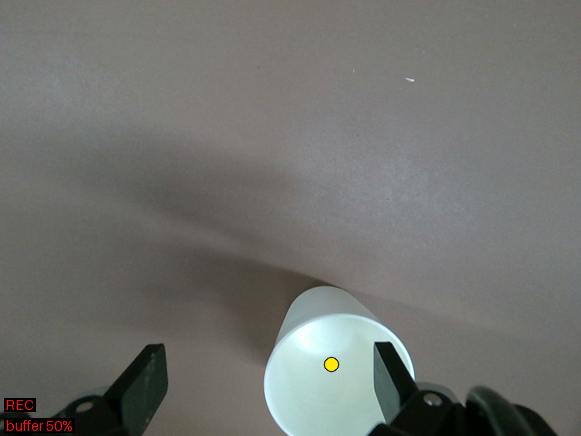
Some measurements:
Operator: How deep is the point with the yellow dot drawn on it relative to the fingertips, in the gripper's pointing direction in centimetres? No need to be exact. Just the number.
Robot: 7
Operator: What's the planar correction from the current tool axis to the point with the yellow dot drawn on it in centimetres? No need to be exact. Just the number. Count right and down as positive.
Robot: 4, 5
